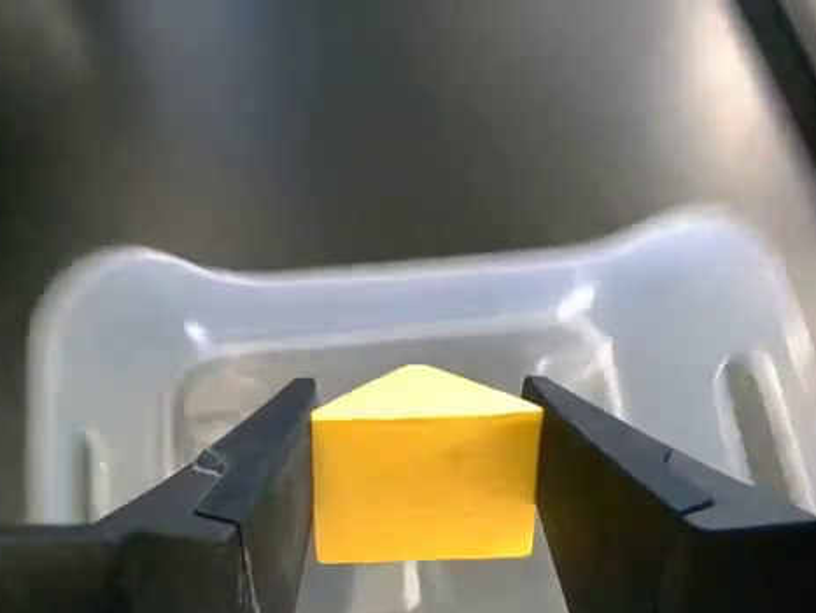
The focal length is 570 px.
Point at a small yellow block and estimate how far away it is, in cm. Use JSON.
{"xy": [424, 438], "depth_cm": 8.6}
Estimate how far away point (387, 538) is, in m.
0.092
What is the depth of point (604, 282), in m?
0.220
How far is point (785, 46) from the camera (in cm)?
33.7
